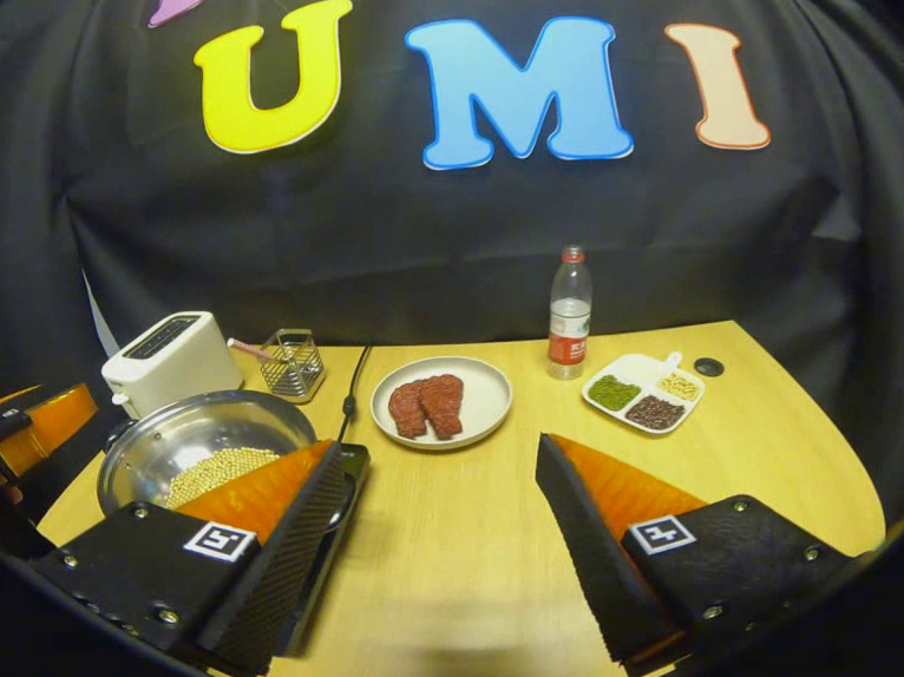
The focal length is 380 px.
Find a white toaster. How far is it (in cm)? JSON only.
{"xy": [175, 366], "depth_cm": 43.6}
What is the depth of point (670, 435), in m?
0.390
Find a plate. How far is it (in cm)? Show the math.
Pixel: (484, 383)
Opposite edges: (371, 403), (510, 403)
Size in the image = 510 - 371 = 139 px
True size ≈ 20.2 cm
Depth = focal length · true size / size in the image = 380 · 20.2 / 139 = 55.2 cm
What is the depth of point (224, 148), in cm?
57.0
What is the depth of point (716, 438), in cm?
35.7
